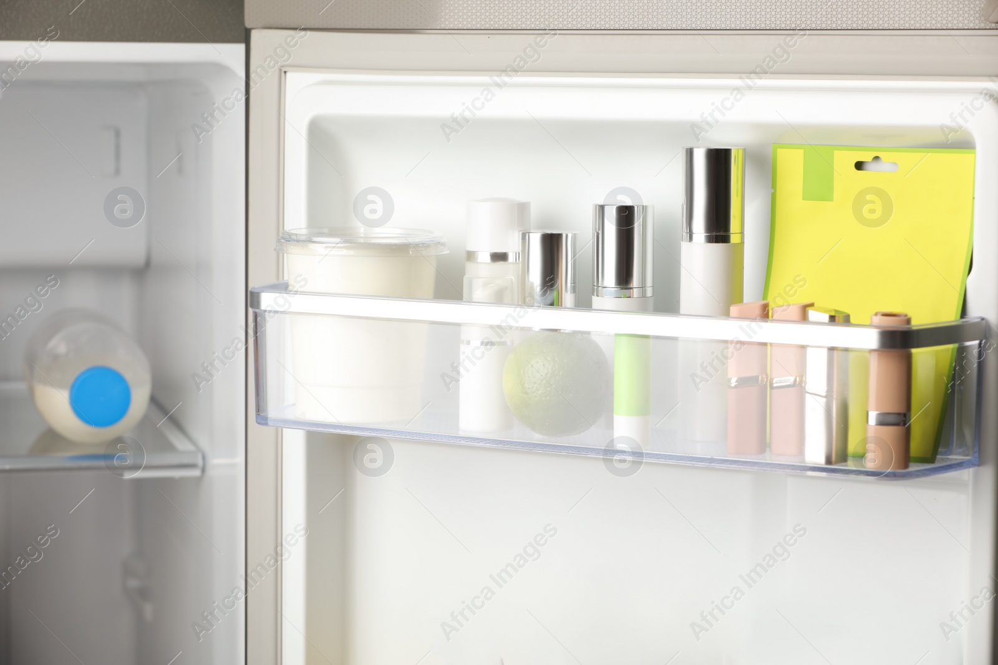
- Any idea how wide the white cosmetic bottle at (710,281) is, in cm? A rough figure will do.
- 3 centimeters.
- Any idea how wide the white plastic container with lid at (496,288) is, in cm? A rough figure will do.
- 3 centimeters.
- Any idea how wide the bottle with blue cap at (87,377) is, in cm? A rough figure will do.
- 7 centimeters.
- Any idea how wide the yellow package is, in cm? A rough figure will do.
- 11 centimeters.
- Any idea how wide the beige lipstick tube at (826,397) is, in cm? A rough figure will do.
- 2 centimeters.
